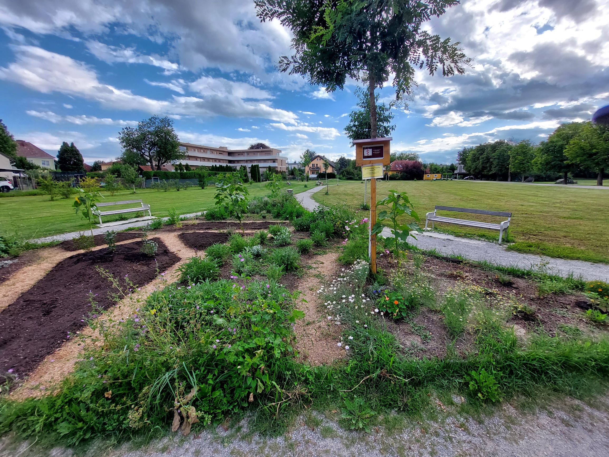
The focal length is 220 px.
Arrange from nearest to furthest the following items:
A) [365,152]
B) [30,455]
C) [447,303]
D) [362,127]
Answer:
[30,455], [447,303], [365,152], [362,127]

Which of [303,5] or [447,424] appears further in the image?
[303,5]

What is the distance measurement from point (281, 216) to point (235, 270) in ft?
17.6

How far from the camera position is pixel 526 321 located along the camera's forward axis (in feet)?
8.39

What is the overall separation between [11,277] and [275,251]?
460cm

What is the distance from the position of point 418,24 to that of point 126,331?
194 inches

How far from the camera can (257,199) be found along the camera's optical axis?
11.2m

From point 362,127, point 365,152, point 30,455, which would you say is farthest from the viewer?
point 362,127

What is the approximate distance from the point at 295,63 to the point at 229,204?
12.7ft

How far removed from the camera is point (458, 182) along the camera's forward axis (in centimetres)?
4000

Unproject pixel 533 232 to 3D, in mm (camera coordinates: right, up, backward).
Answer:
(7172, -136, -6953)

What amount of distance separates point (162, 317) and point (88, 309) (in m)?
1.56

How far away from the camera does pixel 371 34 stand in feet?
9.45

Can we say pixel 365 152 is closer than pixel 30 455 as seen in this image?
No

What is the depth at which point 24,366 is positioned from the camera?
208cm

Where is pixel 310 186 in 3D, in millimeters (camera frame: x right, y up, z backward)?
(868, 6637, -34875)

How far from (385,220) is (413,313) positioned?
269 inches

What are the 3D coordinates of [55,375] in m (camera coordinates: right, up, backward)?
(-2.23, -1.32, -1.99)

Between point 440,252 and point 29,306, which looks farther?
point 440,252

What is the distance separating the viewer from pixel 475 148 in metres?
55.9

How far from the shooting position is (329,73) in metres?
3.54

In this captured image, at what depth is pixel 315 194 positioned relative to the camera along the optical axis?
20.4 m

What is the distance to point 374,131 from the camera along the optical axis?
11.2 feet
